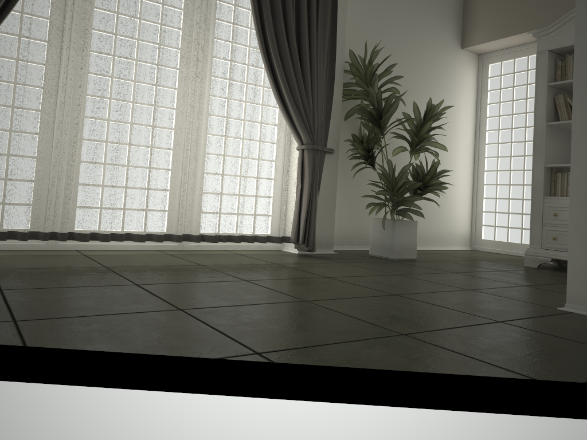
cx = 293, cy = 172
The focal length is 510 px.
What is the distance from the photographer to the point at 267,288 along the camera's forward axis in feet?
8.64

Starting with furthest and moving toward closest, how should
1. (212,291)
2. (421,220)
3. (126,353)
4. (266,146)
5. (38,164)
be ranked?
1. (421,220)
2. (266,146)
3. (38,164)
4. (212,291)
5. (126,353)

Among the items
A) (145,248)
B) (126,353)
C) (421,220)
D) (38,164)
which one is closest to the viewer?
(126,353)

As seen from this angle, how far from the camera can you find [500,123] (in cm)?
621

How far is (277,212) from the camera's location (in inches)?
171

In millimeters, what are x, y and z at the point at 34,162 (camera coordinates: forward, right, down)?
(3282, -1682, -63)

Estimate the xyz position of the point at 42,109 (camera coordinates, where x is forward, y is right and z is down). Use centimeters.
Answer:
(333, -165, -41)

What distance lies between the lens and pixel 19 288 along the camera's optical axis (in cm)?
223

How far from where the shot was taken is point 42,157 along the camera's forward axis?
11.1 ft

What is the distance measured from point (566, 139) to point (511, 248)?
5.31 feet

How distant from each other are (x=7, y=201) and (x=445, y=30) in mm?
5105

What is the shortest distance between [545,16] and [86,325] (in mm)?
5518

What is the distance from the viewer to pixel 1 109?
3.26 meters

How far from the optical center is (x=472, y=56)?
21.2ft

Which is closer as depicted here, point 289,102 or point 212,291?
point 212,291

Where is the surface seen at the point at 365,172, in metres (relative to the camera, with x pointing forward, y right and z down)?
(5.42, 0.77, 0.00)

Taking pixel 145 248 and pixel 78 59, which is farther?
pixel 145 248

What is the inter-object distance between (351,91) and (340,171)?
2.70ft

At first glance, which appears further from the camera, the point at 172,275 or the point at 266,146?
the point at 266,146

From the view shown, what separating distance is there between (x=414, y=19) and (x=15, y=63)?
4.26m

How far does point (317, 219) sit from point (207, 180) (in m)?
1.17

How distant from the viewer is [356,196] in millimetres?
5347

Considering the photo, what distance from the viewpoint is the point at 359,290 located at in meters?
2.75
